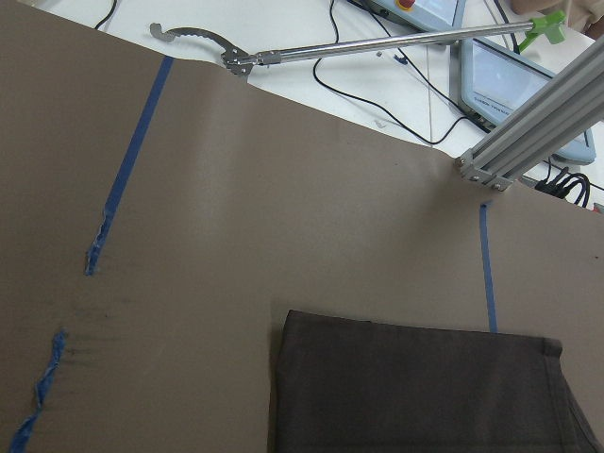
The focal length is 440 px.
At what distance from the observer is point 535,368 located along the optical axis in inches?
18.24

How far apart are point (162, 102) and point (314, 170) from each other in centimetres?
16.9

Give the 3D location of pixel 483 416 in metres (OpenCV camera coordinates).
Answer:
(0.172, 0.178, 0.416)

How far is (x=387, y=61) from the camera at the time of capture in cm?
78.0

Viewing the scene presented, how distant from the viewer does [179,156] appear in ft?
1.38

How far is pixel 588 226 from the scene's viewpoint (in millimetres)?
605

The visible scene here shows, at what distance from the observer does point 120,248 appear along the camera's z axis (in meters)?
0.36

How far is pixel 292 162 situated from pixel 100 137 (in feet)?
0.61

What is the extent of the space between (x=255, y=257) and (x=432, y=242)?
207 millimetres

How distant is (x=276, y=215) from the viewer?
0.43 metres

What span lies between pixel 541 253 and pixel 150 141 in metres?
0.47

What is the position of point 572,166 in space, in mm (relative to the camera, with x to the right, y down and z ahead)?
(507, -118, 823)

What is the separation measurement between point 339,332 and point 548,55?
0.95 meters

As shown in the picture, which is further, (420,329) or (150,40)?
(150,40)

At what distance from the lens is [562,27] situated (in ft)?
2.92

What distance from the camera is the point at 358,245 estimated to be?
0.45 metres

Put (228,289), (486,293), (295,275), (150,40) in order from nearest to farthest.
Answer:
(228,289), (295,275), (486,293), (150,40)

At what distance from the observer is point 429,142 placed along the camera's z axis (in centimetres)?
72.4

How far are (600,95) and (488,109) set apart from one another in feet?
1.22

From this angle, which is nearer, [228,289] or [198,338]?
[198,338]

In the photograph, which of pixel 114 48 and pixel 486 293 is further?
pixel 486 293

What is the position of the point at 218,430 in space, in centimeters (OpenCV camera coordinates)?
(-6.3, 15.2, 33.1)

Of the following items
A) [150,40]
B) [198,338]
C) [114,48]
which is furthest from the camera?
[150,40]
